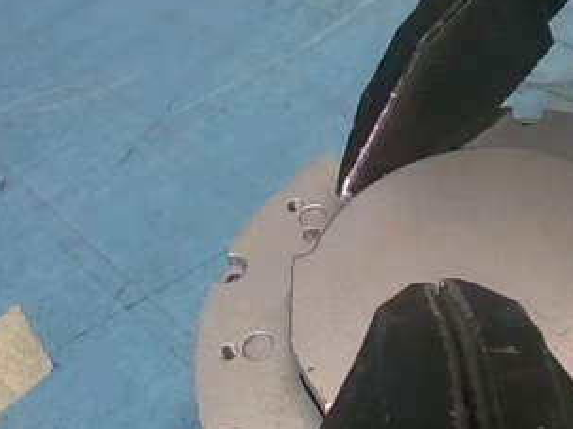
Tell me the distance from the viewpoint to the wider flange located at x=248, y=350. Give it in centimeters.
=> 12.3 centimeters.
Depth comparison between the point at x=55, y=363 and the point at x=225, y=65: which is farther?
=> The point at x=225, y=65.
How far off is the point at x=399, y=303 from whoever took this picture? Give it in centimeters.
=> 9.1 centimeters.
What's the length of the vector from the wider flange located at x=248, y=350 to the point at x=169, y=361? Give it in centimeters.
=> 5.1 centimeters.
Which is the more distant of the point at x=169, y=361 and the point at x=456, y=16?
=> The point at x=169, y=361.
Tell me: the point at x=171, y=91 or the point at x=190, y=293, which is nearer the camera?
=> The point at x=190, y=293.
In the actual world, the point at x=399, y=303 is how far from the point at x=171, y=91? Give it in centimeters.
=> 16.2 centimeters.
